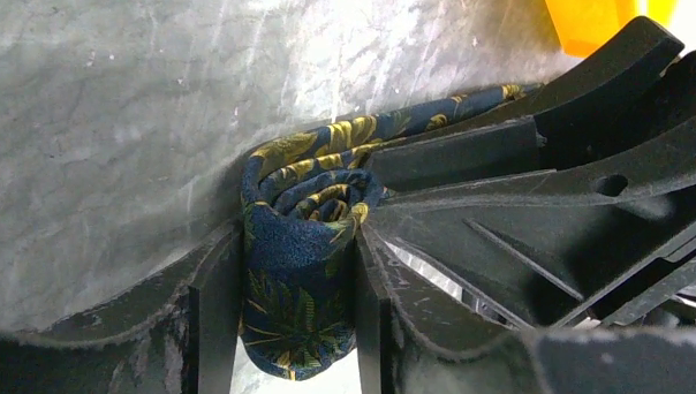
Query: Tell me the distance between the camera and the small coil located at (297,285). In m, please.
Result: 0.132
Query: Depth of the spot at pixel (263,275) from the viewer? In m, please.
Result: 0.133
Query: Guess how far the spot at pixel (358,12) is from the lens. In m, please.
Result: 0.183
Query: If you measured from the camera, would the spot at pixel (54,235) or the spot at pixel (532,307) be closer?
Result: spot at pixel (54,235)
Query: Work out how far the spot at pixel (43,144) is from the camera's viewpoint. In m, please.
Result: 0.109
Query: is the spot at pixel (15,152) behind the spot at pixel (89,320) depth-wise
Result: Yes
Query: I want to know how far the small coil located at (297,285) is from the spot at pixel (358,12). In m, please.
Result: 0.107
